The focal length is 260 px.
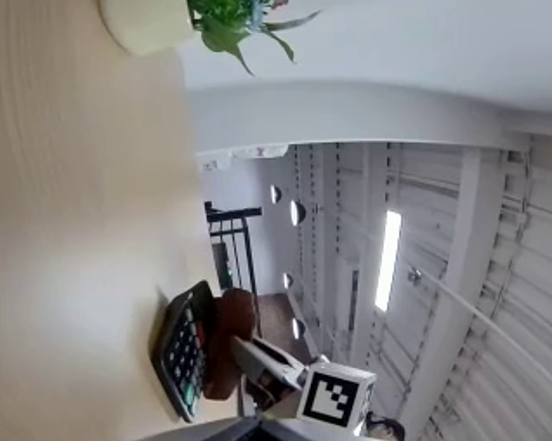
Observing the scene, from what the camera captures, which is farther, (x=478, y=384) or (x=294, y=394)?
(x=478, y=384)

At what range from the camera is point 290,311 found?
210.70 inches

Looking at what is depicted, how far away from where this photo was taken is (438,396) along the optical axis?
2496mm

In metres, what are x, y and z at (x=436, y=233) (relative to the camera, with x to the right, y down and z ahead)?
(1.822, 0.078, 2.790)

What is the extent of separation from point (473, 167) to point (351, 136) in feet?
3.98

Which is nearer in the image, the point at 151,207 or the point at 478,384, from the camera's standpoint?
the point at 151,207

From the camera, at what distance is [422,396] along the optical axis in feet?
8.15

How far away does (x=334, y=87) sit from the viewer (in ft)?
4.15

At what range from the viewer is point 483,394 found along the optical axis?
1.87 meters

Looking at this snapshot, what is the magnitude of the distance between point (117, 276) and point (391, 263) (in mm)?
2941

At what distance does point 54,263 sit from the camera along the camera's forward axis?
113 mm

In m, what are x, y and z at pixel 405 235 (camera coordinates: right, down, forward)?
(1.733, 0.144, 3.390)

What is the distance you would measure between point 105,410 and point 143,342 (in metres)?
0.09

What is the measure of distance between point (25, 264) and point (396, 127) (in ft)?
5.21

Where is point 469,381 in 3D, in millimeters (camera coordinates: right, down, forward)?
(2118, 1555, 2088)

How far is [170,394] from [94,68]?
0.32 metres

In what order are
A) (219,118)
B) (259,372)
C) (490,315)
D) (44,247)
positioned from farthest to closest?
(490,315)
(219,118)
(259,372)
(44,247)

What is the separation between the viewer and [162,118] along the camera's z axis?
40.9cm

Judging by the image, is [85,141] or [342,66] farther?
[342,66]

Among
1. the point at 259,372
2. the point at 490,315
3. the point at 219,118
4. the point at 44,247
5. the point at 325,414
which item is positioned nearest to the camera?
the point at 44,247

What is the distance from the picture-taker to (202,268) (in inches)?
23.43

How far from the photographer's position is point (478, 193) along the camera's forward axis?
6.014ft

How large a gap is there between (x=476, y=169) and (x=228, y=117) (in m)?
1.82
